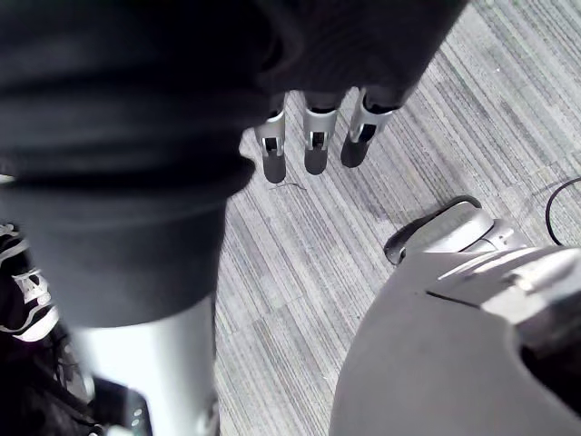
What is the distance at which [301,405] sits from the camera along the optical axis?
2.157 ft

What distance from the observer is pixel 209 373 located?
0.312 feet

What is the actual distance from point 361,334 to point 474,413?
74mm

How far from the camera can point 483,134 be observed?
1.731 feet

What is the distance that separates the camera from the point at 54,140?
56 millimetres

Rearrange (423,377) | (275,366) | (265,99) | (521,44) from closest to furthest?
1. (265,99)
2. (423,377)
3. (521,44)
4. (275,366)

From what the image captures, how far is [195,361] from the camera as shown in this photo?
0.288 ft

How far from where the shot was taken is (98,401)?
8.4 cm

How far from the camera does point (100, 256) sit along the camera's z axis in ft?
0.220

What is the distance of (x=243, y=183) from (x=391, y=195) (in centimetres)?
57.8

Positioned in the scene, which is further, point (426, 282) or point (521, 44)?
point (521, 44)

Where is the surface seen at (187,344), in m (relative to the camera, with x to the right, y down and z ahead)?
(-0.029, 0.036, 0.085)

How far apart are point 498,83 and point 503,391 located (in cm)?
64.0

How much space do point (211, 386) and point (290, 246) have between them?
1.885 feet

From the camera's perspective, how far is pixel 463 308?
0.128 metres

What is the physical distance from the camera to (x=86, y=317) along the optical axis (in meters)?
0.077

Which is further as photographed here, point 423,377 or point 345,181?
point 345,181

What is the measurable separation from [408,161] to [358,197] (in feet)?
0.412

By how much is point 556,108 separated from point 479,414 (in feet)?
2.140

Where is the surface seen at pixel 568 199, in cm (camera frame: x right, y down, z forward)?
(51.0, -5.2, 48.0)

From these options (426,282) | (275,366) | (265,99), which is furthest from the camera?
(275,366)

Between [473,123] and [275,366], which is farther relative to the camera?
[275,366]

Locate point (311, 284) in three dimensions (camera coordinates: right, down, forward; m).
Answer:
(0.069, 0.133, 0.651)
